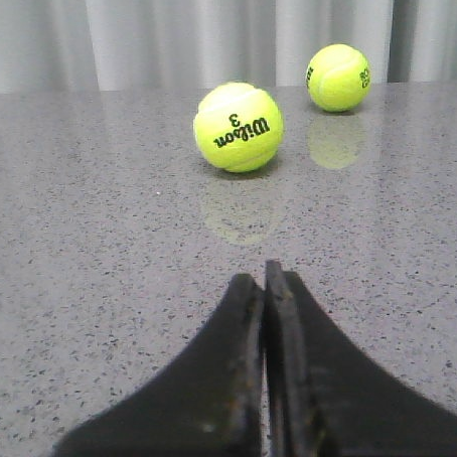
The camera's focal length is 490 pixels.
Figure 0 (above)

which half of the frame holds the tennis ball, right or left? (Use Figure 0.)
right
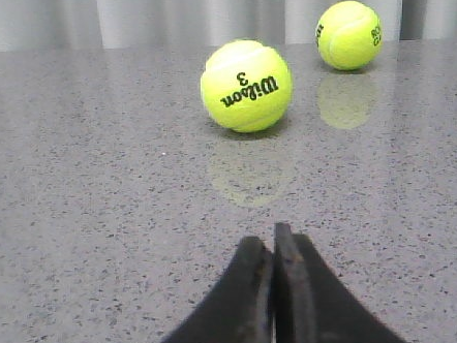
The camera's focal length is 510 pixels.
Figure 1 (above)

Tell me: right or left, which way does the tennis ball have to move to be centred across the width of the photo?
left
